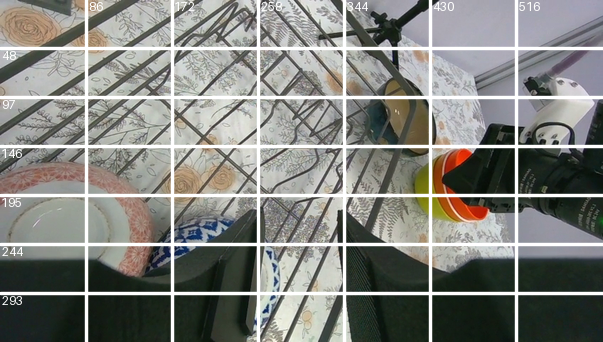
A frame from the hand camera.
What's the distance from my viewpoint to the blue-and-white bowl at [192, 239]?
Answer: 0.237 m
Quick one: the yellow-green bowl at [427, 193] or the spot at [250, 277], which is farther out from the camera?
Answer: the yellow-green bowl at [427, 193]
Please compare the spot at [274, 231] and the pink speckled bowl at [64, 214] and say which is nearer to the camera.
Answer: the pink speckled bowl at [64, 214]
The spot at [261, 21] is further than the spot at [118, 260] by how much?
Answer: 0.221 m
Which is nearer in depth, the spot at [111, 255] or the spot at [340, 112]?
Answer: the spot at [111, 255]
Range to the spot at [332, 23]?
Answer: 0.509 m
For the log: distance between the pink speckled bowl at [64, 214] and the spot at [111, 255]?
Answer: 0.036 m
